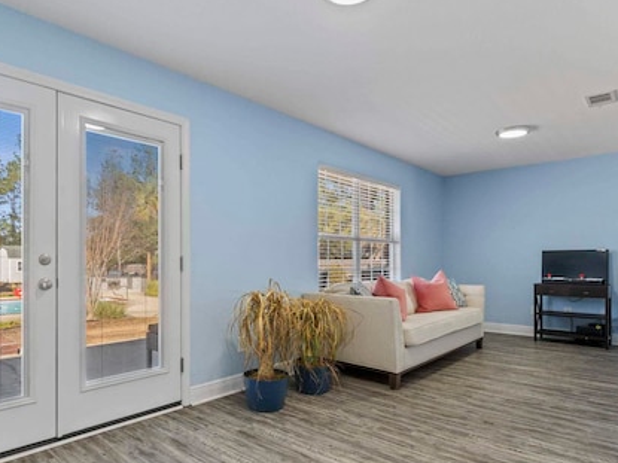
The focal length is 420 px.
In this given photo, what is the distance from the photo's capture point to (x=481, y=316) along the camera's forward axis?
16.1ft

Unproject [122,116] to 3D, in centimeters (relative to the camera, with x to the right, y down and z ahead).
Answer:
(-120, -73, 271)

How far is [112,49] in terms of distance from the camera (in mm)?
2708

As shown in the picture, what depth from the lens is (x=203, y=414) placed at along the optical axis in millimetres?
2766

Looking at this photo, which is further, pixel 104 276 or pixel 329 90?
pixel 329 90

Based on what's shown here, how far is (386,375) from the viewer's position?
3.56 m

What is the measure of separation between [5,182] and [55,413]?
4.30 ft

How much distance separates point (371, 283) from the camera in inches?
180

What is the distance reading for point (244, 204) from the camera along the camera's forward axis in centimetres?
346

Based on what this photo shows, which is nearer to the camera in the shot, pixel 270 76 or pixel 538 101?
pixel 270 76

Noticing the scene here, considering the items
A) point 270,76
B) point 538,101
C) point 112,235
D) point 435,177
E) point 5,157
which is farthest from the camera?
point 435,177

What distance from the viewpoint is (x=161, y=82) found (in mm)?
2959

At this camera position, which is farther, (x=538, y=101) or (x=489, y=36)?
(x=538, y=101)

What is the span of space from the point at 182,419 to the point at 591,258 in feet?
17.0

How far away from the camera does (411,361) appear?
352 cm

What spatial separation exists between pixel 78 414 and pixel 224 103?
2.42m

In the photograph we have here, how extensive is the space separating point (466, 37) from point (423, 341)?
2313 mm

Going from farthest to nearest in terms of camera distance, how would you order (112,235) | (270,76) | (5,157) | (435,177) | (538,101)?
(435,177)
(538,101)
(270,76)
(112,235)
(5,157)

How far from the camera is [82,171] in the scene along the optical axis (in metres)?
2.49

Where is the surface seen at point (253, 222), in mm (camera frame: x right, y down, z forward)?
(-470, -66, 3538)

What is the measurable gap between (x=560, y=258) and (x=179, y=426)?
16.9ft

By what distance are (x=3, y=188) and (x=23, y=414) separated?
1225mm

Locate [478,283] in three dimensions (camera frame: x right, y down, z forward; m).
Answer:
(2.52, 0.80, 6.38)
